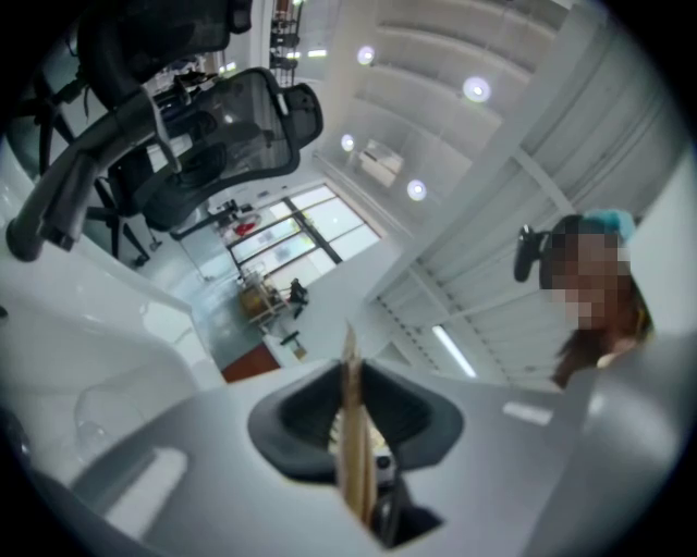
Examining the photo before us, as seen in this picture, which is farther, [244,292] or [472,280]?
[244,292]

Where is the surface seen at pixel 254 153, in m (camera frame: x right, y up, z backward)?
(-0.363, 0.477, -0.479)

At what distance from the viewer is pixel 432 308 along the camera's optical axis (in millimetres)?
2689

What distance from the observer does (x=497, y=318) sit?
1.73 m

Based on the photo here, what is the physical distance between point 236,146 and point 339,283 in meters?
3.73

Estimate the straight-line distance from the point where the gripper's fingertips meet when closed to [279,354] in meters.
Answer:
1.02

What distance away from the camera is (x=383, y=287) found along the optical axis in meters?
3.21

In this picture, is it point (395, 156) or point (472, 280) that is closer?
point (472, 280)

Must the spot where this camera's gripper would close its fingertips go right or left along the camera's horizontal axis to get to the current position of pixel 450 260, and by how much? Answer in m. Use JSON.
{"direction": "right", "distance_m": 1.311}

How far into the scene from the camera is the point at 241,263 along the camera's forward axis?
383.1cm

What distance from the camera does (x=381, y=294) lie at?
3869 mm

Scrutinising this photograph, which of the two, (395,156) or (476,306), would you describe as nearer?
(476,306)

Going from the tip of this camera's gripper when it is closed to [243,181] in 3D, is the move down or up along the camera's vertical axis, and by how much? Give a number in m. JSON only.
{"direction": "up", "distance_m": 0.440}

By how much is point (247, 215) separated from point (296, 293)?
2.74 m

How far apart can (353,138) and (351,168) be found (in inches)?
40.61

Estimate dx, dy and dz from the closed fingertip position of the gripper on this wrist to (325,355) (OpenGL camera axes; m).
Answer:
(-0.572, -1.668, -3.371)

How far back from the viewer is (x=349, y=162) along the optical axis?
5.05m

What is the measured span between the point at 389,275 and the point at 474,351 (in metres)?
1.92

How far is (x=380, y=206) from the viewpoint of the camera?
4785 mm

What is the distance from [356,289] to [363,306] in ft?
1.47

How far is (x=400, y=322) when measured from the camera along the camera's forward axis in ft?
12.89

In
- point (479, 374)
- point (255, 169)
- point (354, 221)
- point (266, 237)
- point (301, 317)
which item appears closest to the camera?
point (255, 169)

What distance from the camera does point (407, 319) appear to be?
3.57m

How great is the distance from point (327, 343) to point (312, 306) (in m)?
0.93

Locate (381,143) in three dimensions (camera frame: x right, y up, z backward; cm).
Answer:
(93.6, 404.7, -397.9)

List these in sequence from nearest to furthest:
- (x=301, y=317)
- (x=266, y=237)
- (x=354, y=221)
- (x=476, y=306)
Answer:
(x=476, y=306) < (x=301, y=317) < (x=266, y=237) < (x=354, y=221)

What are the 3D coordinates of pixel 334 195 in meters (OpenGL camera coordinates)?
(-0.535, 2.972, -5.384)
